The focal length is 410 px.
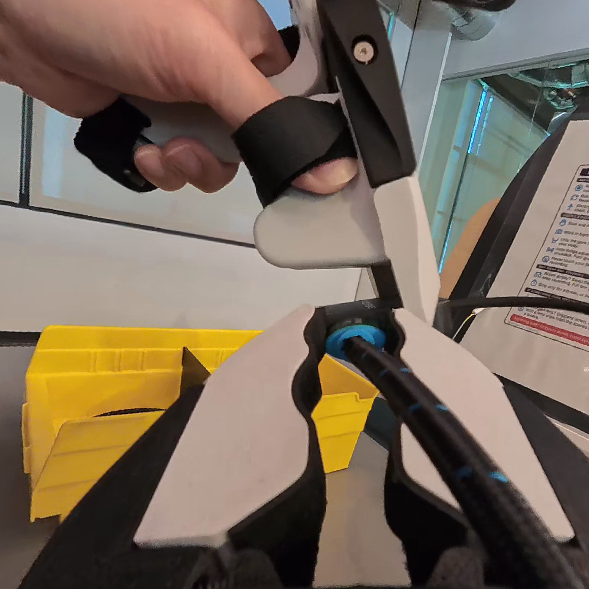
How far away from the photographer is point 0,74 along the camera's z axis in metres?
0.16

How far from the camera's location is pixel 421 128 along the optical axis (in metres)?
3.36

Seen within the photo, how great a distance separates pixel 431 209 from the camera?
12.054 ft

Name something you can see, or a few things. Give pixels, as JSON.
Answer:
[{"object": "blue collar", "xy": [351, 336]}]

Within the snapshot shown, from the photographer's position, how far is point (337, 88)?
0.481 ft

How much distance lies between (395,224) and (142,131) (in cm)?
10.6

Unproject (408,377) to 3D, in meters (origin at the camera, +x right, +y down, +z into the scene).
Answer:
(0.025, 0.017, 0.080)

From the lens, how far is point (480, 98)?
13.855 feet

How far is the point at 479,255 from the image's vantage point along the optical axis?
1.439 ft

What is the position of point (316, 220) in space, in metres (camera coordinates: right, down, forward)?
(0.010, -0.025, 0.145)

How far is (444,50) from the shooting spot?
10.637 ft

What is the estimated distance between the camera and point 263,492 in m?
0.07
